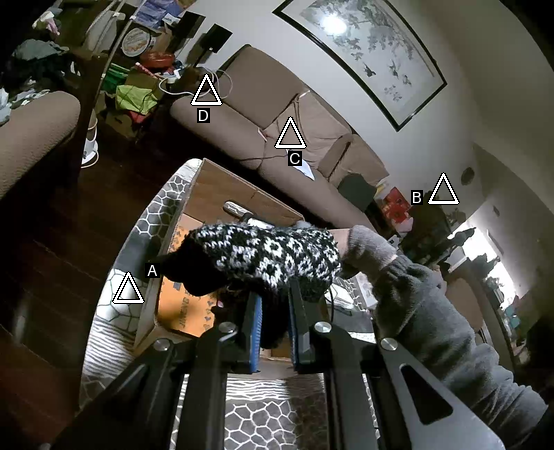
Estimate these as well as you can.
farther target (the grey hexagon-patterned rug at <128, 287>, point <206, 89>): Point <206, 89>
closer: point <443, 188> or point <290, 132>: Point <290, 132>
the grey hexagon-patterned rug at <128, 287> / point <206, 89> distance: 1.23 meters
